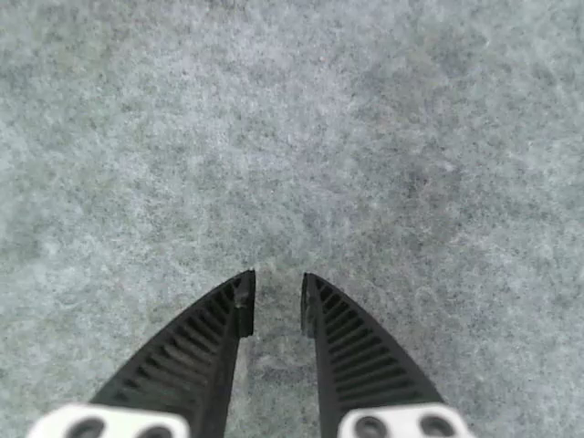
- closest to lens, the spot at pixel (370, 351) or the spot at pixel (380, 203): the spot at pixel (370, 351)
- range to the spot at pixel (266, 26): 145 mm
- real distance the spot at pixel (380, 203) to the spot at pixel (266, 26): 74 mm
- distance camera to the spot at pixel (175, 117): 140 mm
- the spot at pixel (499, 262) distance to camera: 143 mm
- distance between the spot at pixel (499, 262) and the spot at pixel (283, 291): 76 mm
